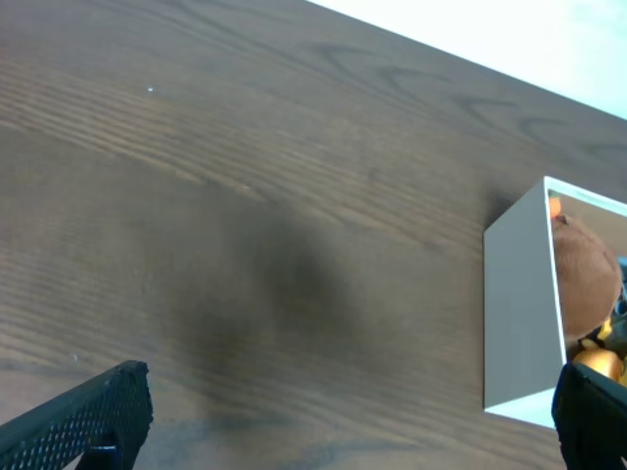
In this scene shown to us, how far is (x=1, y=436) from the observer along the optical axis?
2.65 inches

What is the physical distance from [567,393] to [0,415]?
327 mm

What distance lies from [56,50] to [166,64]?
10.2 cm

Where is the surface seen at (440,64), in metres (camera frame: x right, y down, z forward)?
(0.178, -0.237, 0.577)

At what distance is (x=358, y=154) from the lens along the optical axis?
0.459 m

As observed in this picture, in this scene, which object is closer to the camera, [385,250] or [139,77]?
[385,250]

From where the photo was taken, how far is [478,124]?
0.532 m

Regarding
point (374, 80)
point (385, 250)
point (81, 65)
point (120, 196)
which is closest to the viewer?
point (120, 196)

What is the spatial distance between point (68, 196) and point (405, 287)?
29.9cm

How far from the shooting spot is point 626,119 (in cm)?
62.4

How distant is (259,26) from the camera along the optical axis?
0.529 meters

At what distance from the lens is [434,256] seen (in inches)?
16.31

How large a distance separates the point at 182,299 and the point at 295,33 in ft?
1.222

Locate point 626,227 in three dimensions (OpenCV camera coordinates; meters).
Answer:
(0.293, -0.007, 0.373)

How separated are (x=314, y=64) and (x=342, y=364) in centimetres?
35.8

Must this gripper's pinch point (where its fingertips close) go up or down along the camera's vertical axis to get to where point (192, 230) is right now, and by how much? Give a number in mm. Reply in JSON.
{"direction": "up", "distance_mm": 38}

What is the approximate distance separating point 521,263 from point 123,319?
32.1 centimetres

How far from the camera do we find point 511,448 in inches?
13.17

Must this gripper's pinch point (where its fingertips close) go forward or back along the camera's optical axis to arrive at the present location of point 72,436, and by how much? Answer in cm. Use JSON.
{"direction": "back", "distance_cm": 1.8}

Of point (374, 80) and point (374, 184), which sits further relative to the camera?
point (374, 80)

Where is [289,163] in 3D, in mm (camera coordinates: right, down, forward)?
(-23, -72, 432)

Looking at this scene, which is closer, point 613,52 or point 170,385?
point 170,385

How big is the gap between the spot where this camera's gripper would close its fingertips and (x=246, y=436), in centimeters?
23.9

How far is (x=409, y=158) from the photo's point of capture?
1.556 ft

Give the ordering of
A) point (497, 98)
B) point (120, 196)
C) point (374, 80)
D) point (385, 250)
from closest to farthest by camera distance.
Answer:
point (120, 196)
point (385, 250)
point (374, 80)
point (497, 98)

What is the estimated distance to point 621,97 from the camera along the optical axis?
593mm

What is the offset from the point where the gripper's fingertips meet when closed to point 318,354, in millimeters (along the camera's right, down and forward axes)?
(-2, 62, 246)
